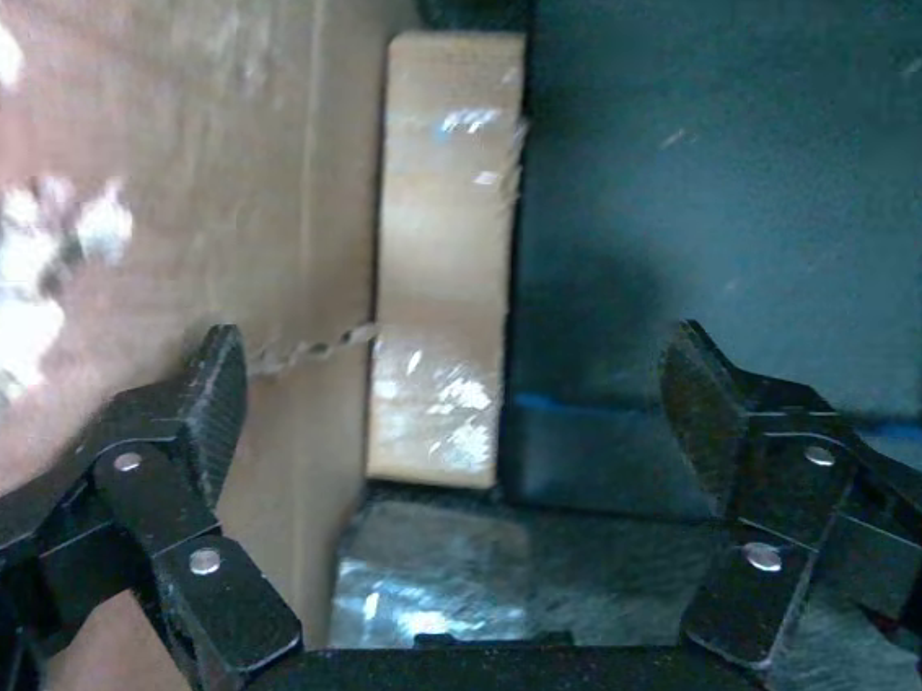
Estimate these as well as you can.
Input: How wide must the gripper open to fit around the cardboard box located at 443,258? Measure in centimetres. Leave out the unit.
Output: 5.5
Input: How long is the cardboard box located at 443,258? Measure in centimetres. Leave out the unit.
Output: 18.9
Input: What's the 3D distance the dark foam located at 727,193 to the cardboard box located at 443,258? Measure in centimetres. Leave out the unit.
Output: 12.5
